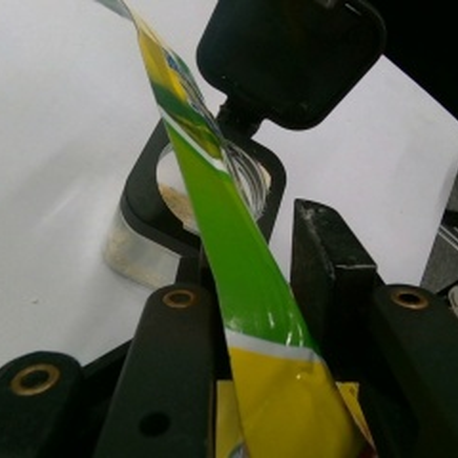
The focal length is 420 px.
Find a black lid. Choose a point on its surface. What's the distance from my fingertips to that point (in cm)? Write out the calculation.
Where the fingertips would meet: at (264, 236), depth ≈ 11.2 cm
Black lid: at (287, 52), depth ≈ 19.0 cm
Forward = object depth - fingertip depth = 19.0 - 11.2 = 7.8 cm
Right of the fingertips ≈ 1.8 cm
Down from the fingertips ≈ -8.3 cm
Straight-line distance = √(forward² + right² + down²) = √(7.8² + 1.8² + (-8.3)²) = 11.5 cm
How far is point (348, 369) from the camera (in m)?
0.084
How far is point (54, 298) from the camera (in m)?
0.233
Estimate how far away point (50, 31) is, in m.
0.298
